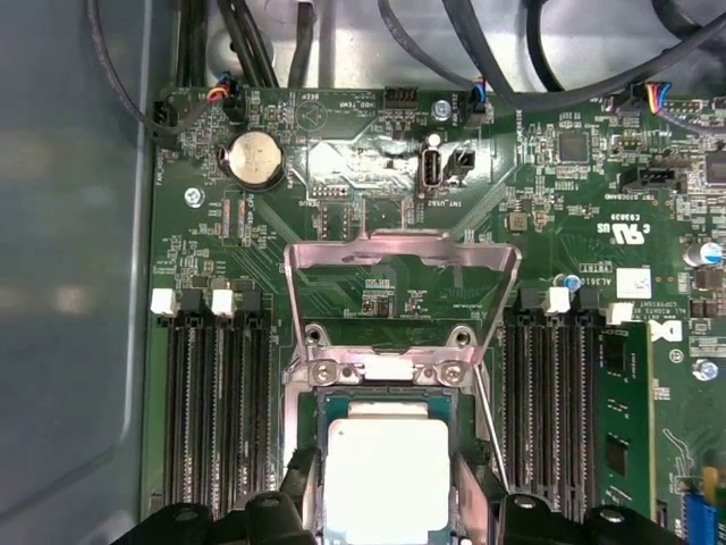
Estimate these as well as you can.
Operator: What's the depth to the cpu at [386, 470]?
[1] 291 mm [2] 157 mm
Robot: [2] 157 mm
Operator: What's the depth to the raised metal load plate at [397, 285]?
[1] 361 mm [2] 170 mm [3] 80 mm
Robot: [2] 170 mm
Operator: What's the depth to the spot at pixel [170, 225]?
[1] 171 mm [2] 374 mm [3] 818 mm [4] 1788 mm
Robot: [1] 171 mm
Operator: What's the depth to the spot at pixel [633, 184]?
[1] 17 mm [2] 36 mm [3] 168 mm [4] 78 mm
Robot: [3] 168 mm
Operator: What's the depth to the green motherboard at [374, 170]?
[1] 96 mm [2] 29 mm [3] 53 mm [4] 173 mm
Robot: [4] 173 mm
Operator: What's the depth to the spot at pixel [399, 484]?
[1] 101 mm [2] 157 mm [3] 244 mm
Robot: [2] 157 mm
